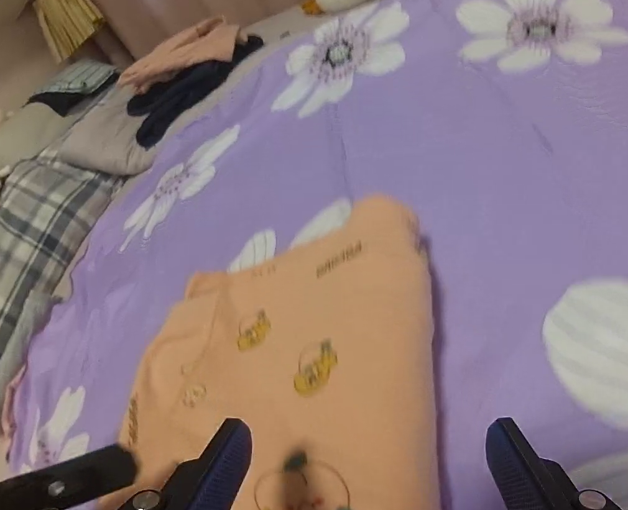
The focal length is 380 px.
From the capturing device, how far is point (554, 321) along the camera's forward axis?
0.484 feet

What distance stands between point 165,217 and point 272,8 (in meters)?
1.146

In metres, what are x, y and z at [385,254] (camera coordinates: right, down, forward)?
(0.034, -0.001, 0.183)

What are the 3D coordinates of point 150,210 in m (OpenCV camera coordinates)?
(-0.272, -0.082, 0.597)

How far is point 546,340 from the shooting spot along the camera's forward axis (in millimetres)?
144

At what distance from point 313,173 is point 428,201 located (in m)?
0.145

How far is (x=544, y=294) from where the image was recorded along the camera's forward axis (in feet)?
0.523

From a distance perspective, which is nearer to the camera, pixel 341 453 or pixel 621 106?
pixel 341 453

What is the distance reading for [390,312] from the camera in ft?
0.519

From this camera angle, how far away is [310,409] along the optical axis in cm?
14.6

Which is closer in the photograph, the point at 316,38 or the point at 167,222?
the point at 167,222

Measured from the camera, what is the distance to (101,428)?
286 mm

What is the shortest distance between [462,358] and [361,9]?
0.612 m

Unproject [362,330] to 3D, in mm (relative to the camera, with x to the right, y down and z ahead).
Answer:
(20, 32, 159)

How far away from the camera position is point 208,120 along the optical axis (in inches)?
28.57

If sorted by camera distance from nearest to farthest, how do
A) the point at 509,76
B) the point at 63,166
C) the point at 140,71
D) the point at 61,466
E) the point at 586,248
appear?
the point at 61,466
the point at 586,248
the point at 509,76
the point at 140,71
the point at 63,166

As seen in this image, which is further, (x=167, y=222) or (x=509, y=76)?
(x=167, y=222)

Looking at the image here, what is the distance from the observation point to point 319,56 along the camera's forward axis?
0.564 meters

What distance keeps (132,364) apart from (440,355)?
0.280m

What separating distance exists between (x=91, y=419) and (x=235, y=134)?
46.2cm

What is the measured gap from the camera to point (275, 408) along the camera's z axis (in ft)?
0.514

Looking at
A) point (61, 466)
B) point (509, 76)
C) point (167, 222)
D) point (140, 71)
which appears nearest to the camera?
point (61, 466)

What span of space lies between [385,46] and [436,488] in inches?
21.88
